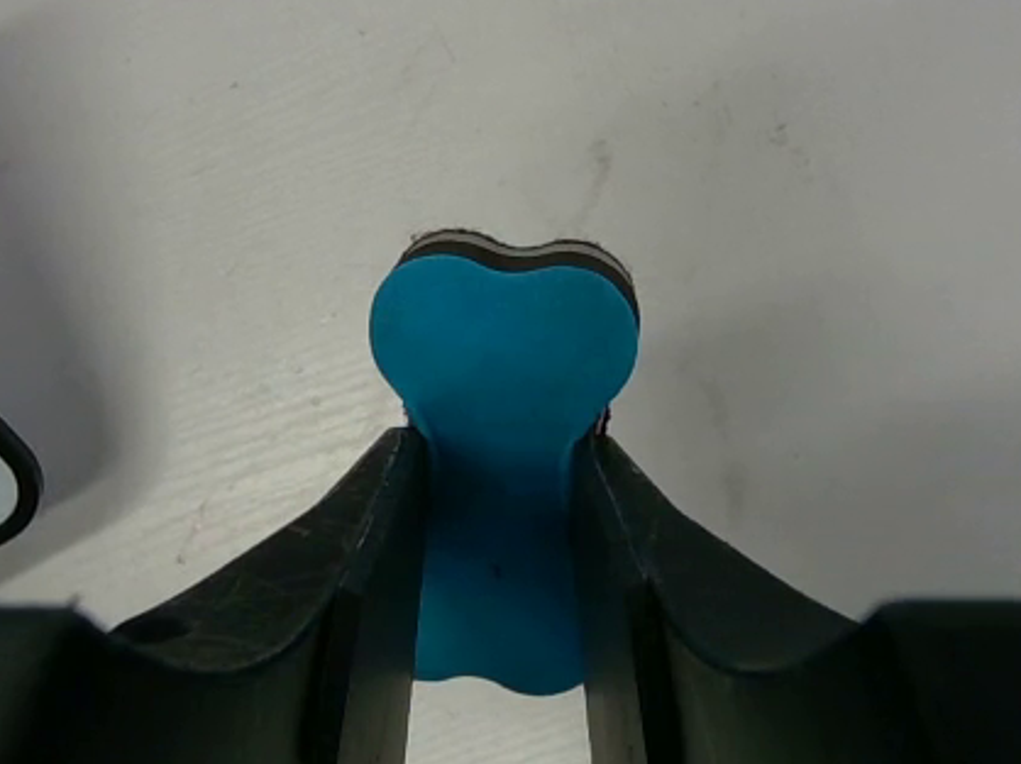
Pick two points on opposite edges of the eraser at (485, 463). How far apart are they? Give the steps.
Real size ≈ 6.8 cm
Endpoints: (456, 677), (516, 249)
Size in the image = √((516 - 456)² + (677 - 249)²) = 432 px
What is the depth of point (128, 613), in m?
0.289
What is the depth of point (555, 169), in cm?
28.5
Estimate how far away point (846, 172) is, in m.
0.271
